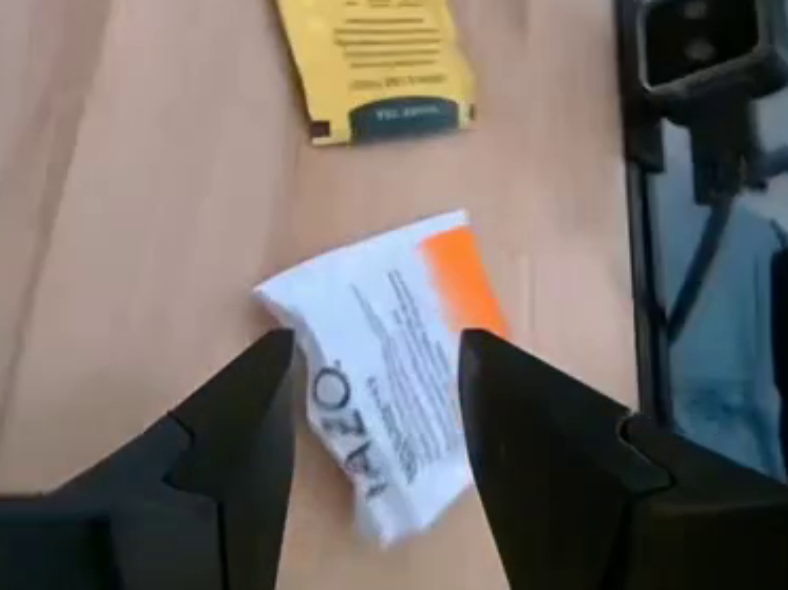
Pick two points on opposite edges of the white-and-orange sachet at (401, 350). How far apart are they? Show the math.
True span ≈ 6.7 cm
Edge pixels: (356, 243), (461, 493)
Apparent span = √((461 − 356)² + (493 − 243)²) = 271 px
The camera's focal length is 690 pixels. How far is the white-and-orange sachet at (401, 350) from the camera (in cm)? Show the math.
Depth = focal length × true span ÷ apparent span = 690 × 6.7 ÷ 271 = 17.1 cm
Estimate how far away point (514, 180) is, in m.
0.22
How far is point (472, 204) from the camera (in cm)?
20.1
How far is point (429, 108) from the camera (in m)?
0.19
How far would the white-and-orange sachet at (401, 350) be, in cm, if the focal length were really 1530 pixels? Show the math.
Depth = focal length × true span ÷ apparent span = 1530 × 6.7 ÷ 271 = 37.8 cm
